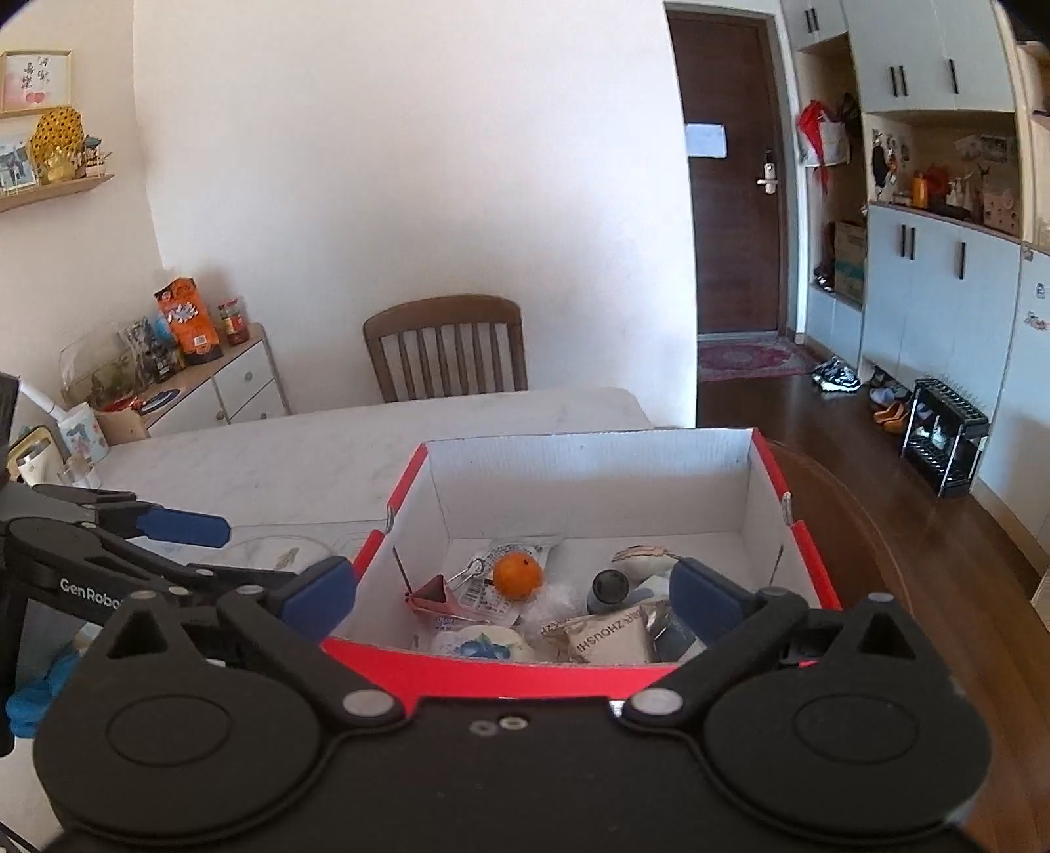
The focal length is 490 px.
1. For reaching the box located at (851, 238), does the orange located at (516, 573) go up or down in the picture?
up
2. width of the orange located at (516, 573) less than 16 millimetres? Return a boolean.
false
3. In the photo, does the box located at (851, 238) lie right or left of the orange located at (516, 573)?
right
4. Relative to where the box located at (851, 238) is, is the orange located at (516, 573) farther from the lens or closer to it?
closer
